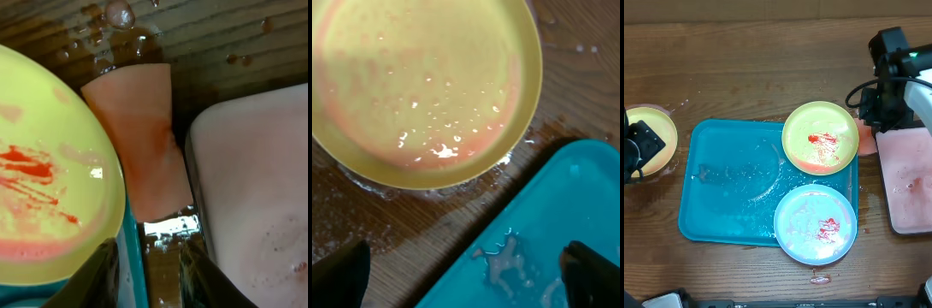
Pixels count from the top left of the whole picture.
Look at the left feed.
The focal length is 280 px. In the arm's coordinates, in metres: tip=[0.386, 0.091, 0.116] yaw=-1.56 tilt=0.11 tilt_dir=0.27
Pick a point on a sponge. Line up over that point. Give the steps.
Sponge: pixel (138, 137)
Going straight down, the gripper lands at: (152, 167)
Offset right in the picture ≈ -0.009 m
Offset up in the picture ≈ 0.019 m
Picture right, in the arm's axes = (cos(yaw), sin(yaw)) = (cos(-1.56), sin(-1.56)) = (0.011, -1.000)
Picture up, in the arm's axes = (-sin(yaw), cos(yaw)) = (1.000, 0.011)
Move = offset right × picture right + offset up × picture up = -0.009 × (0.011, -1.000) + 0.019 × (1.000, 0.011) = (0.019, 0.009) m
Target = tip + move = (0.386, 0.091) + (0.019, 0.009) = (0.405, 0.100) m
Distance to move = √(0.019² + 0.009²) = 0.021 m
Already lined up (within 0.02 m)? 0.021 ≥ 0.02, so no
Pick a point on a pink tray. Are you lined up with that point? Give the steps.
Pink tray: pixel (304, 171)
Going straight down, the gripper lands at: (152, 167)
Offset right in the picture ≈ 0.106 m
Offset up in the picture ≈ -0.011 m
Picture right, in the arm's axes = (cos(yaw), sin(yaw)) = (cos(-1.56), sin(-1.56)) = (0.011, -1.000)
Picture up, in the arm's axes = (-sin(yaw), cos(yaw)) = (1.000, 0.011)
Move = offset right × picture right + offset up × picture up = 0.106 × (0.011, -1.000) + (-0.011) × (1.000, 0.011) = (-0.010, -0.106) m
Target = tip + move = (0.386, 0.091) + (-0.010, -0.106) = (0.376, -0.015) m
Distance to move = √((-0.010)² + (-0.106)²) = 0.106 m
Lined up (within 0.02 m)? 0.106 ≥ 0.02, so no
